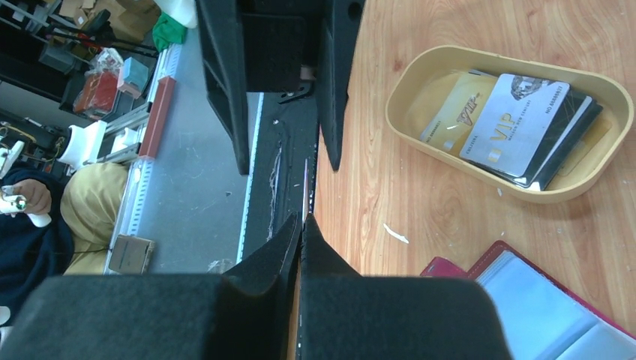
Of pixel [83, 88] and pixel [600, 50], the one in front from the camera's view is pixel [600, 50].
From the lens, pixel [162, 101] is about 75.1 centimeters away.
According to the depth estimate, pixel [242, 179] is 51.5 centimeters from the camera.
